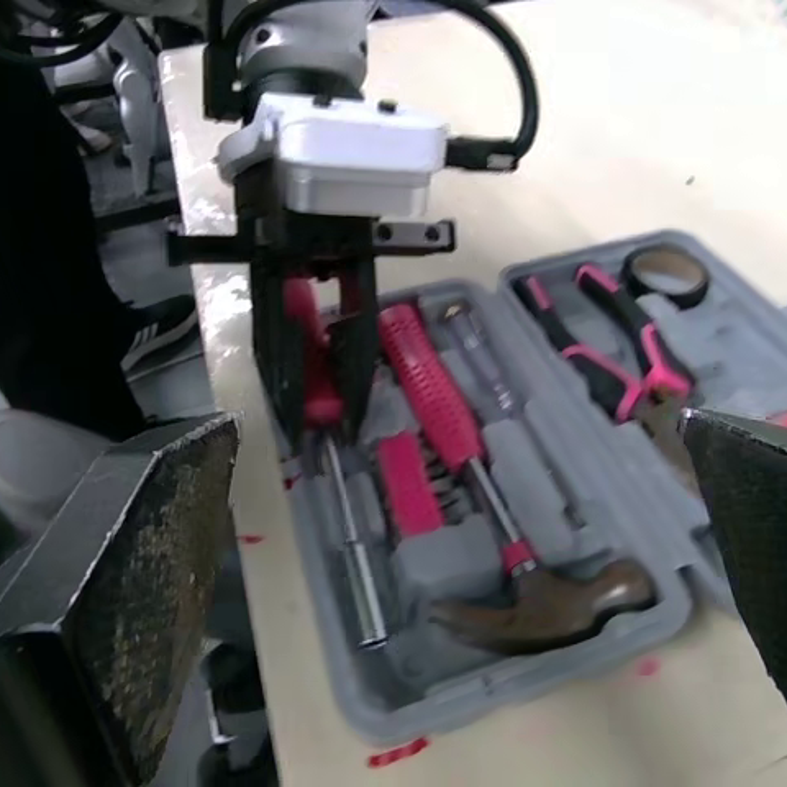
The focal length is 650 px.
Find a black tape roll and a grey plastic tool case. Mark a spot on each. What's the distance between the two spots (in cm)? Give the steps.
Black tape roll: pixel (669, 271), depth ~ 33.9 cm
Grey plastic tool case: pixel (592, 495), depth ~ 24.1 cm
Difference in the image plane ~ 12.5 cm
Depth difference = 33.9 - 24.1 = 9.8 cm
Total distance = sqrt(difference in the image plane**2 + depth difference**2) = sqrt(12.5**2 + 9.8**2) = 15.9 cm
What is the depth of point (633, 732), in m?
0.201
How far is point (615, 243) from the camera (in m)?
0.348
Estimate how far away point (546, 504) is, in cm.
23.9
